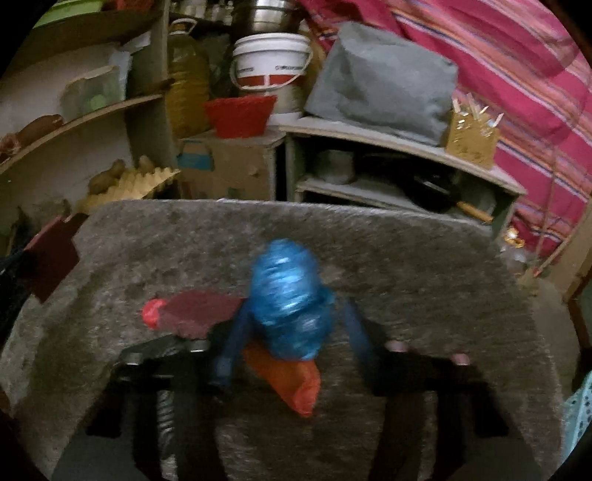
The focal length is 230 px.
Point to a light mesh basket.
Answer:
(579,407)

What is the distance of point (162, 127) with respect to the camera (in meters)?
0.545

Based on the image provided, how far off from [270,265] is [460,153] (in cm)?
65.6

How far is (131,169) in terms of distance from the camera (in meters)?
0.653

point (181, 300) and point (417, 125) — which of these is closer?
point (181, 300)

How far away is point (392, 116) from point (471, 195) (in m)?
0.372

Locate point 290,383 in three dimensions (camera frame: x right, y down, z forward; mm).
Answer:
(-4, 90, 126)

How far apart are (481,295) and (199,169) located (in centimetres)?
72.7

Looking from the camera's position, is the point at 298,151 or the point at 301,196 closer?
the point at 298,151

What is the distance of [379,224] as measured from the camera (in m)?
0.291

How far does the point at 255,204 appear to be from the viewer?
306 millimetres

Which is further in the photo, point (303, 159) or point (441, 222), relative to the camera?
point (303, 159)

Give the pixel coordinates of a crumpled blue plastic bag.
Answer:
[287,296]

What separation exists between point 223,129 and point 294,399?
26.90 inches

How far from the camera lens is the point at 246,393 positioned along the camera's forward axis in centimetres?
13.4

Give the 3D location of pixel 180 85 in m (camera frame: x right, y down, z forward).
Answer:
(-0.386, -0.522, 0.549)

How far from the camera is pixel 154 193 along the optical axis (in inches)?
21.70

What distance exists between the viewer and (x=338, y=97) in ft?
2.152

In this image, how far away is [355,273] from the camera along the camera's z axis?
228 millimetres

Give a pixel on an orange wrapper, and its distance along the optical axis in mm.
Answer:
[292,385], 126 mm
